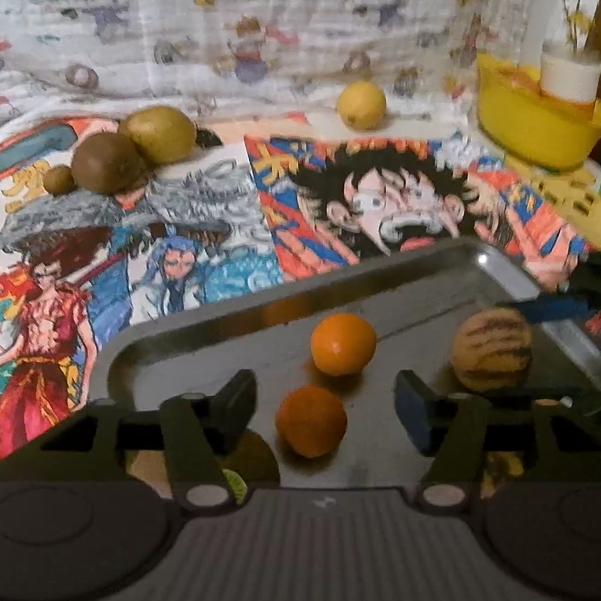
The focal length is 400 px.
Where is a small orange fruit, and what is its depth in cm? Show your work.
Pixel: (344, 339)
Edge pixels: (310, 344), (376, 344)
Apparent size = 376 − 310 = 66 px
Physical size ≈ 3.5 cm
Depth = focal length × physical size / apparent size = 400 × 3.5 / 66 = 21.2 cm
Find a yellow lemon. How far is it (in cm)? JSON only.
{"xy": [363, 100], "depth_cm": 41.7}
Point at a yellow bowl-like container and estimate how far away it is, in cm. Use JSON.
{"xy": [544, 130], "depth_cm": 41.4}
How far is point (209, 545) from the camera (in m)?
0.045
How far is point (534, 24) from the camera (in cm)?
46.6
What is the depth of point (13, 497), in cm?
4.4
